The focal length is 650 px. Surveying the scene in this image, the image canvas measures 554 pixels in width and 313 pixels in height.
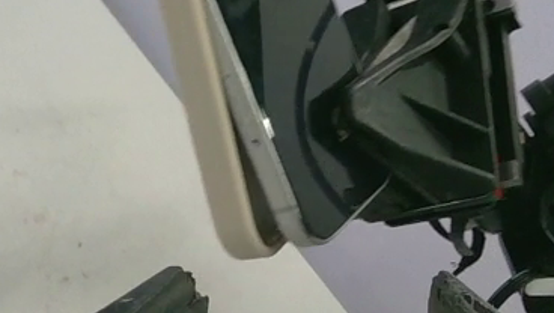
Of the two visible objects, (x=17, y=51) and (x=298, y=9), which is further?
(x=17, y=51)

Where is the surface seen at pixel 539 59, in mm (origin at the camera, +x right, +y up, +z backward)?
(298, 110, -724)

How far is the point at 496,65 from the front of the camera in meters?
0.27

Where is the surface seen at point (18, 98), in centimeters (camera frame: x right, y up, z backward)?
(-22.2, 4.9, -59.0)

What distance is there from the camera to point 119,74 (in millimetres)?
758

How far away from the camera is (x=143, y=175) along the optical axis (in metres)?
0.65

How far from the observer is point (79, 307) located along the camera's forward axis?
47.5 cm

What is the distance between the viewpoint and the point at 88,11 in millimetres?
802

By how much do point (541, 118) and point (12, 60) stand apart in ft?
1.59

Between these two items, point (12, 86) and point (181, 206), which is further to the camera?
point (181, 206)

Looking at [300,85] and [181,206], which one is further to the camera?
[181,206]

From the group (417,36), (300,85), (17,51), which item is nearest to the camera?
(300,85)

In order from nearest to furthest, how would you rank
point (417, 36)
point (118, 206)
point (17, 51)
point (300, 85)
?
point (300, 85) < point (417, 36) < point (118, 206) < point (17, 51)

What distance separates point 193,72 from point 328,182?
0.175 ft

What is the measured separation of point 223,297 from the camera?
0.61 m

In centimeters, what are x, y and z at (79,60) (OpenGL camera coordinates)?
(-20.5, 9.9, -71.1)

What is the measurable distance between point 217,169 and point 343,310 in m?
0.64

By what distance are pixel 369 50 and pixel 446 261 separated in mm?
566

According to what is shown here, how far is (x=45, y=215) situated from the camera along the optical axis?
0.52 meters

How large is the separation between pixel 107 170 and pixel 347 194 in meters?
0.45

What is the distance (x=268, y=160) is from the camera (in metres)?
0.17

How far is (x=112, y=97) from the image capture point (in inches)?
27.89

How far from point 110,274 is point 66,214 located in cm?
6.0
